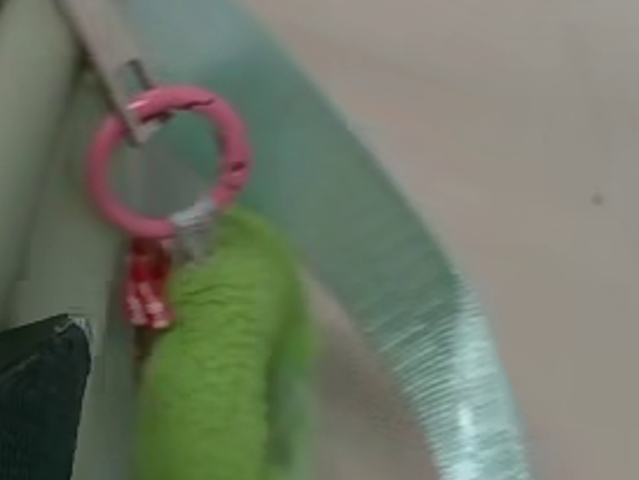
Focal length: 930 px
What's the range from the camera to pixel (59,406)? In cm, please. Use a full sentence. Pixel (59,406) sits 8.8cm from the camera.
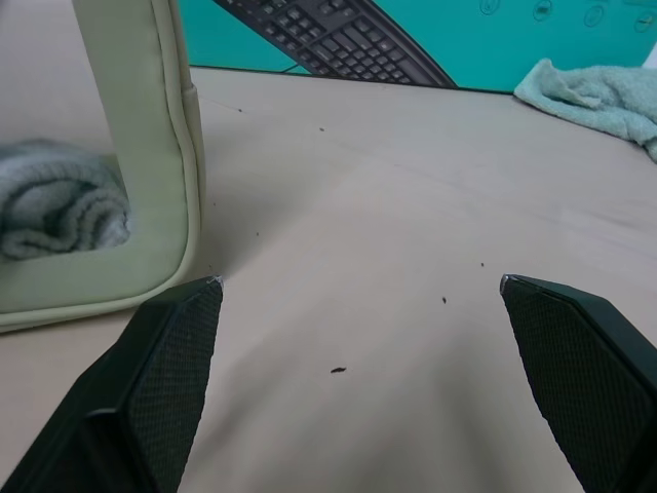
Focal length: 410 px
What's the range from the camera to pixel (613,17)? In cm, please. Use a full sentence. Pixel (613,17) sits 39.0cm from the camera.
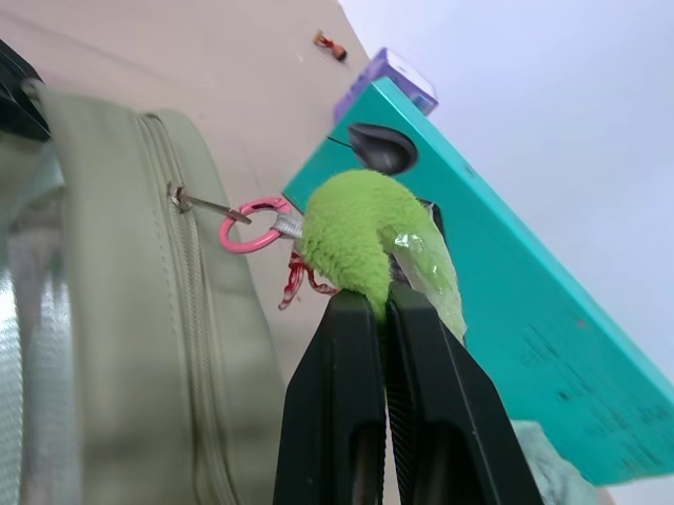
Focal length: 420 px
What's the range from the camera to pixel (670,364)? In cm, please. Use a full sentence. Pixel (670,364) sits 50.2cm from the camera.
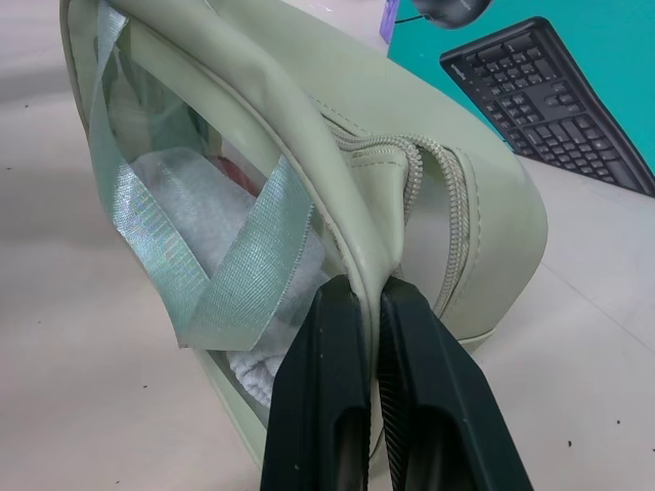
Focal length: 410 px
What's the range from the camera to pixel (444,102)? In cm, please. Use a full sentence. Pixel (444,102) sits 12.2cm from the camera.
